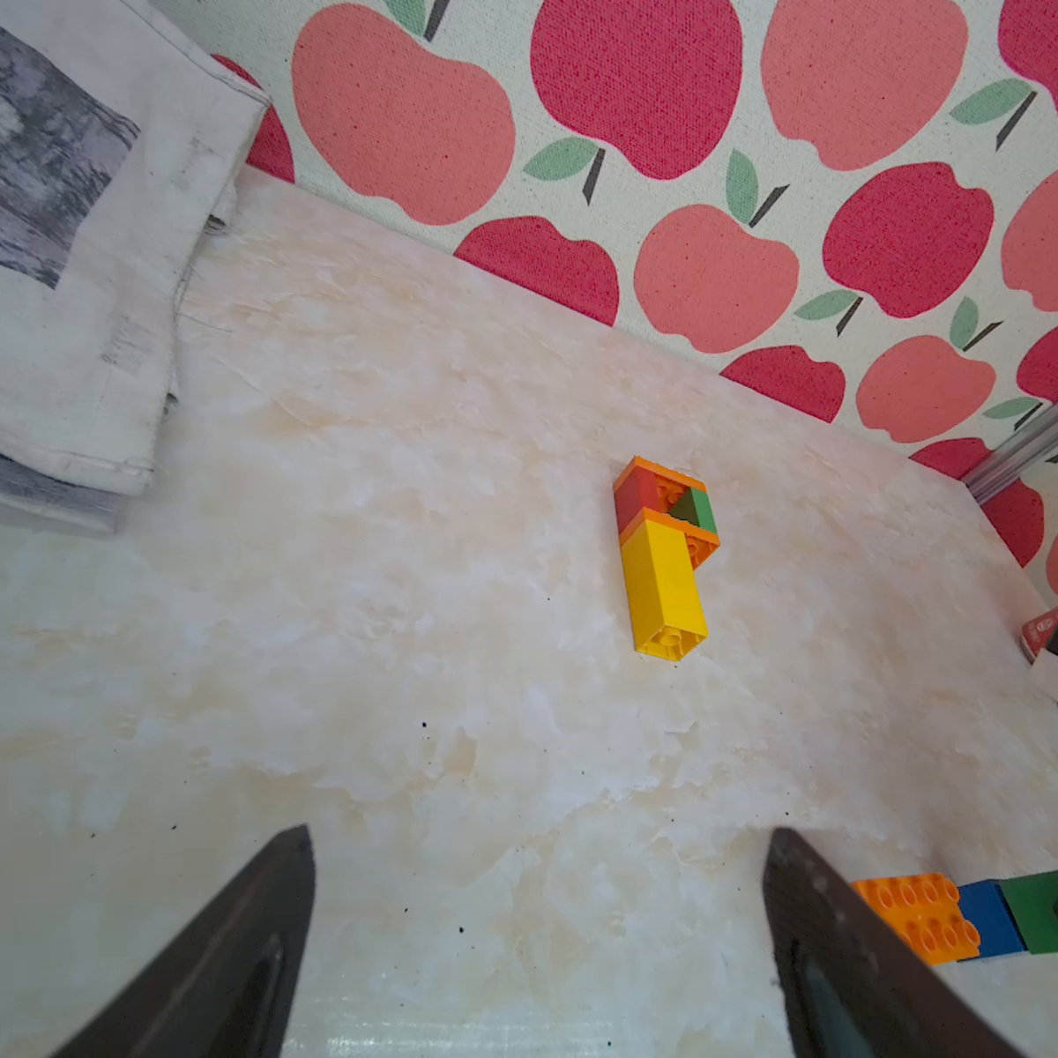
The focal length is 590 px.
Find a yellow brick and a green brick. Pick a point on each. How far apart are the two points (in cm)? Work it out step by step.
Yellow brick: pixel (670, 629), depth ~ 35.3 cm
Green brick: pixel (1035, 890), depth ~ 30.0 cm
Offset in the image plane ~ 20.9 cm
Depth offset = 35.3 - 30.0 = 5.3 cm
Total distance = sqrt(offset in the image plane**2 + depth offset**2) = sqrt(20.9**2 + 5.3**2) = 21.6 cm
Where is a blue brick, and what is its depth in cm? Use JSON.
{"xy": [982, 897], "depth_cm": 32.2}
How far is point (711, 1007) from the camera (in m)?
0.260
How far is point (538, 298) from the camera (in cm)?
57.9
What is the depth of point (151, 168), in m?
0.367
